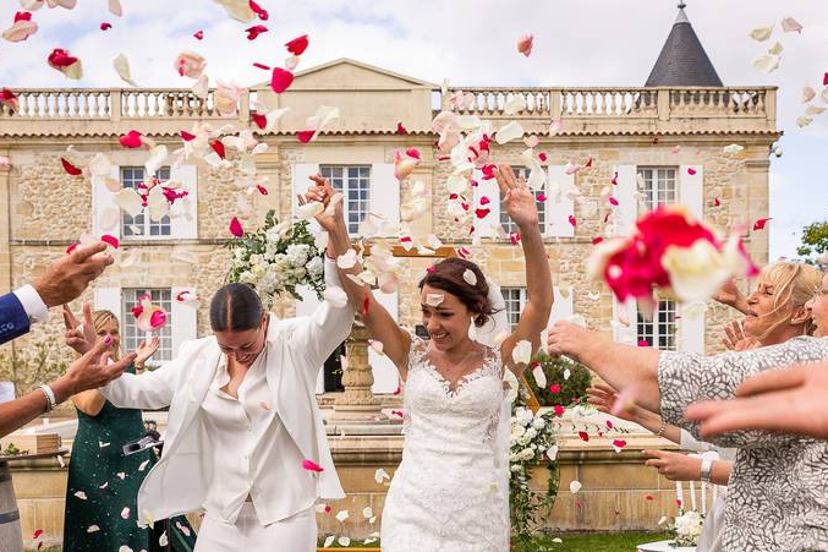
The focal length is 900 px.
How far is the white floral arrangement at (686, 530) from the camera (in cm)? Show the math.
Endpoints: (688, 510), (688, 546)
Physical span ≈ 22.7 cm
Apparent span = 546 - 510 = 36 px
Depth = focal length × physical span / apparent span = 900 × 22.7 / 36 = 567.5 cm
